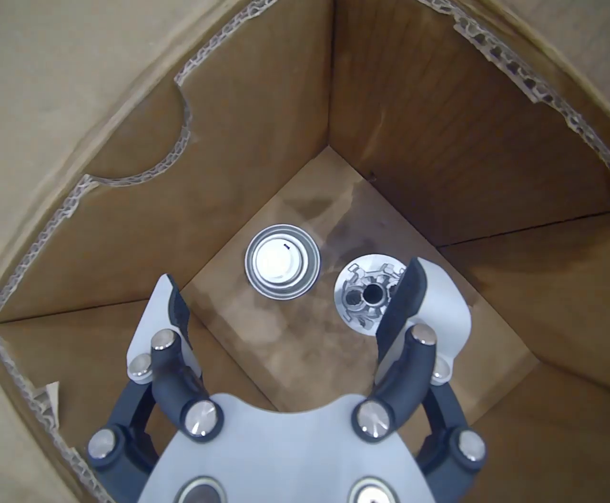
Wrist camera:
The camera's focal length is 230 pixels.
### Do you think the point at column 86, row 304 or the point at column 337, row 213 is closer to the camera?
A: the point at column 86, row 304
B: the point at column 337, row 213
A

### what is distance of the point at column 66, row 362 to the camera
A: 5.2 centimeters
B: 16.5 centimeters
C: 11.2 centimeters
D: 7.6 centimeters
C

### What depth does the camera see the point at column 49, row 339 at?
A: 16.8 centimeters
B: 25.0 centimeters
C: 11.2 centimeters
C

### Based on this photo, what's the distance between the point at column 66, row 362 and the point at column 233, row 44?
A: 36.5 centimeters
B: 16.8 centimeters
B

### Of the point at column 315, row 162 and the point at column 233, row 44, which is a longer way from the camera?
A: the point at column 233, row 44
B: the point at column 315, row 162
B

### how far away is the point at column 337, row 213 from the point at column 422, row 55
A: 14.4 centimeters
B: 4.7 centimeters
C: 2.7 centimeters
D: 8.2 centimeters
A

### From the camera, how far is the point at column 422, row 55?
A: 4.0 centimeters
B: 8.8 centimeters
B

